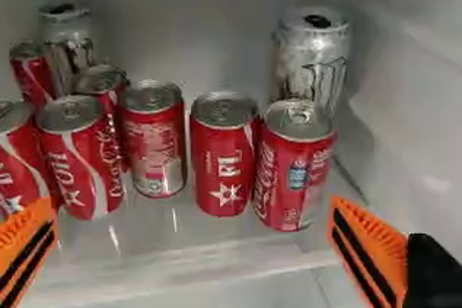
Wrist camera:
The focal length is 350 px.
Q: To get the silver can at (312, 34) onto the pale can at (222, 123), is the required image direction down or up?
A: down
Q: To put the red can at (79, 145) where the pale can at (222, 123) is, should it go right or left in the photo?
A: right
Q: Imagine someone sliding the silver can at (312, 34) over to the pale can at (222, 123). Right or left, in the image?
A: left
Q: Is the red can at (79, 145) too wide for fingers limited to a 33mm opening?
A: Yes.
